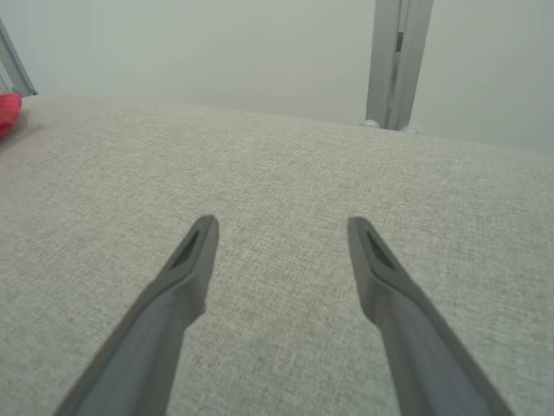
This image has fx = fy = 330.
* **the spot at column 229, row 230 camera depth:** 0.18m
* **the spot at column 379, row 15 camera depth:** 0.48m
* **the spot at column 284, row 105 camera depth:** 0.62m
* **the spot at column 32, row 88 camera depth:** 0.91m
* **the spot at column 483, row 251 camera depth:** 0.16m
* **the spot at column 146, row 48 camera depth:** 0.67m
